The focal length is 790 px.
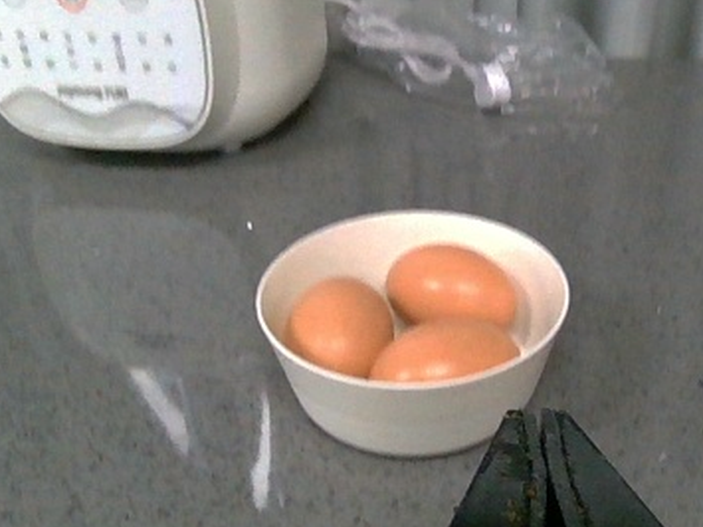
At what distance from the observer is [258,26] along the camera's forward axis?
1.596 ft

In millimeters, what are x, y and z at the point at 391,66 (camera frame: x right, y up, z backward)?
(34, 167, -667)

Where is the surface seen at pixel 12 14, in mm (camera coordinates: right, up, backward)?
(-193, 143, -478)

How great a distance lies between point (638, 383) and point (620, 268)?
92 mm

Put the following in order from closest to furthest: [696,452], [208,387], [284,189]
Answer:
[696,452]
[208,387]
[284,189]

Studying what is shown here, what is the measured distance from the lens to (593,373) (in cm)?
32.4

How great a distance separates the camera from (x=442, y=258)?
1.086 feet

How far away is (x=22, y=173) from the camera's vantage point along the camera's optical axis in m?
0.534

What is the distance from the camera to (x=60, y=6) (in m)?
0.468

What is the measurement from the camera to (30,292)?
1.344 feet

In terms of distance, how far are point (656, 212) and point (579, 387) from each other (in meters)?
0.168

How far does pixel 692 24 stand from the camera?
27.19 inches

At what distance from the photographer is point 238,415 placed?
320mm

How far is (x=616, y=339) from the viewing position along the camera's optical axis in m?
0.343

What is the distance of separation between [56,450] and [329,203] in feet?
0.709

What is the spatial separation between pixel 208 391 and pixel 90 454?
5.0 centimetres

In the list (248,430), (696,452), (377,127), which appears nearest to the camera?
(696,452)

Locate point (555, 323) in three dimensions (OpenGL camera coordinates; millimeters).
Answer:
(77, -23, -290)

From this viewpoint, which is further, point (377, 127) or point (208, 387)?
point (377, 127)

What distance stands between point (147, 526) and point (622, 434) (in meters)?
0.174

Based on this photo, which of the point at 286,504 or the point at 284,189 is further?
the point at 284,189

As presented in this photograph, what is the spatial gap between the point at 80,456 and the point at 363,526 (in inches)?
4.44
